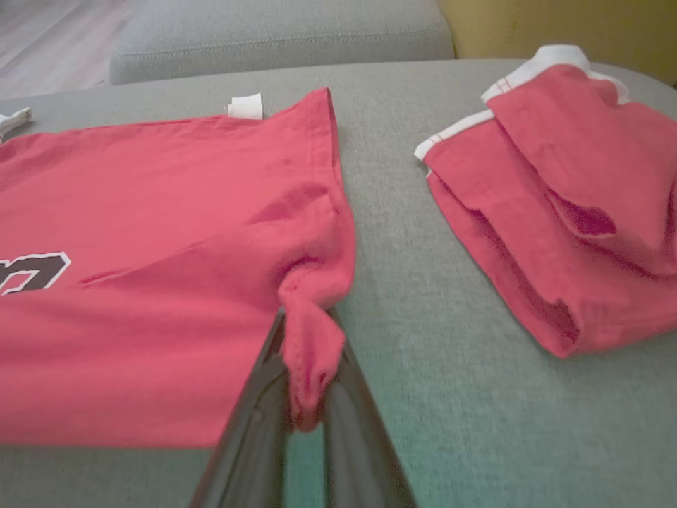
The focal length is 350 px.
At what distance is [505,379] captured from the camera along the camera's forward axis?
0.152 meters

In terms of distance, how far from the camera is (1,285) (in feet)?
0.516

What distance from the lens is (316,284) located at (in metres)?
0.113

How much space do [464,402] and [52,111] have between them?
40.3 cm

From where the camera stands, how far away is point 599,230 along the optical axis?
0.155 meters

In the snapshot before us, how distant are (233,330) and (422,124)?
0.213m

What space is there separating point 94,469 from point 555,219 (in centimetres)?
23.1

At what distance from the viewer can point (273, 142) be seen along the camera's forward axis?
24.0 cm

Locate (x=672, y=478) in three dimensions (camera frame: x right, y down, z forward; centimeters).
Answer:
(12.7, 8.5, 13.0)

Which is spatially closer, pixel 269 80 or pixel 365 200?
pixel 365 200

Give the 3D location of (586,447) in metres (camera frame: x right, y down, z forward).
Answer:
(0.097, 0.076, 0.137)

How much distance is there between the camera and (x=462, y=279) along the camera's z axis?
180 mm

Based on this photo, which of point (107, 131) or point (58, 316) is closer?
point (58, 316)

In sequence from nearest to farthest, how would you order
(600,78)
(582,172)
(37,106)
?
(582,172)
(600,78)
(37,106)

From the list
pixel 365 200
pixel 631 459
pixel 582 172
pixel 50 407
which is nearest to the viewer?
pixel 50 407

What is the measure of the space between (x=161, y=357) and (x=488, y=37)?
0.594m

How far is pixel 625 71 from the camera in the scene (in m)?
0.404

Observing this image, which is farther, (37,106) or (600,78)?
(37,106)

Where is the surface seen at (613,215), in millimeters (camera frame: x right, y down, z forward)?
(108, -15, 146)

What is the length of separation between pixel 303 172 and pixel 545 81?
15.1 cm

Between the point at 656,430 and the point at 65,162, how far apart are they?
0.364 meters

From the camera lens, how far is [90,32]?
5.221 ft

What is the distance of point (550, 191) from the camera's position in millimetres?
176
